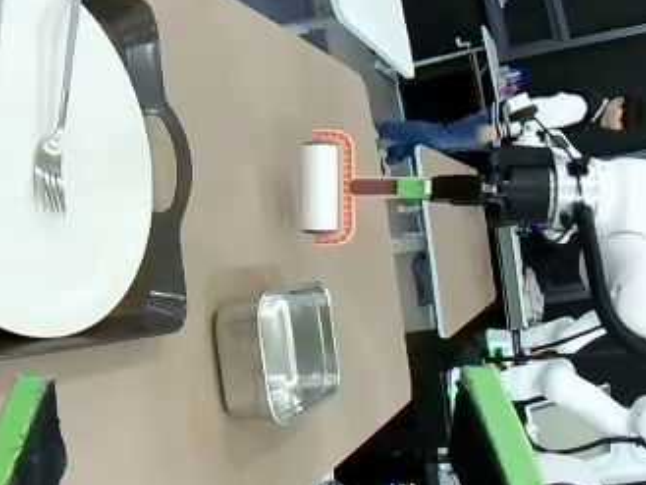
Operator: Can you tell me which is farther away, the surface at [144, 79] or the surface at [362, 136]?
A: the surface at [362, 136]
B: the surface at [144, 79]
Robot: A
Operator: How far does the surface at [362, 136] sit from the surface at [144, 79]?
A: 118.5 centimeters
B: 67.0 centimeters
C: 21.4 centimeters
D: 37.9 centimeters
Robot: B
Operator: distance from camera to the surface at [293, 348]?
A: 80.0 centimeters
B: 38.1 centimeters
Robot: A
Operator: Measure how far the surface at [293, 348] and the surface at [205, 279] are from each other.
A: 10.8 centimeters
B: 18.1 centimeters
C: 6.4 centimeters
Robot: B
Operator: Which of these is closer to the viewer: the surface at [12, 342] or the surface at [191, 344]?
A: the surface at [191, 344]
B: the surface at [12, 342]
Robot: B
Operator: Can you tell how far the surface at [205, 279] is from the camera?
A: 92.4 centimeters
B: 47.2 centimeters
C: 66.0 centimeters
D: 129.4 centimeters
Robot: C
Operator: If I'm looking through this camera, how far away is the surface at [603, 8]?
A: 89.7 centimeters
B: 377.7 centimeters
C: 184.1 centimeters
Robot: B
